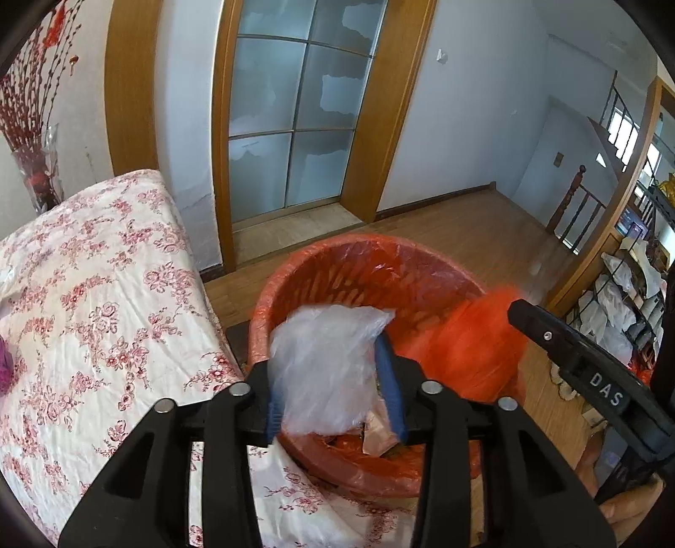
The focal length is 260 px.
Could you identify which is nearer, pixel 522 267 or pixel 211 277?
pixel 211 277

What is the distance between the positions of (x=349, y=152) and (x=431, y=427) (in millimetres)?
1764

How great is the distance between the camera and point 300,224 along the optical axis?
159.1 cm

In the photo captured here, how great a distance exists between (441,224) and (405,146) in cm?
77.9

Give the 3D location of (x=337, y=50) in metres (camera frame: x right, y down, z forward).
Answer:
(0.005, -1.192, 1.002)

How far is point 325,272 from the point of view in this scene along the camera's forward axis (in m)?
0.30

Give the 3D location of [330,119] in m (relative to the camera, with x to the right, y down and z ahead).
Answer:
(-0.039, -0.903, 1.327)

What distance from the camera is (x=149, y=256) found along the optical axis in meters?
0.22

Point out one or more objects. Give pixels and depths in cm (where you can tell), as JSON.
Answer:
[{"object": "orange slatted bin", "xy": [337, 269], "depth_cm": 31.7}, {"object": "cluttered rack", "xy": [624, 295]}, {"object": "glass door", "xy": [295, 118]}, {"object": "crumpled clear plastic bag", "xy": [325, 362]}, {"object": "floral cloth", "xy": [85, 295]}]

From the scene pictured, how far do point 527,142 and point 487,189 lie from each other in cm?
153.3

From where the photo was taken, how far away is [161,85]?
1.592 ft

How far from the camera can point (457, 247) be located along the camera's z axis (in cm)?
179.3

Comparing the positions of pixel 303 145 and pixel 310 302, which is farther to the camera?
pixel 303 145

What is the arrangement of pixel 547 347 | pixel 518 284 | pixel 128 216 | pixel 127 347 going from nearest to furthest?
pixel 547 347
pixel 127 347
pixel 128 216
pixel 518 284

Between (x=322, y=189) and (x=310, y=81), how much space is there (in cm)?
75.6

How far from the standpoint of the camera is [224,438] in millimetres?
55

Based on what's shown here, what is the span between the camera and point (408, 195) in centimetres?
187.9

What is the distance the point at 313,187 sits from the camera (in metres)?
1.63
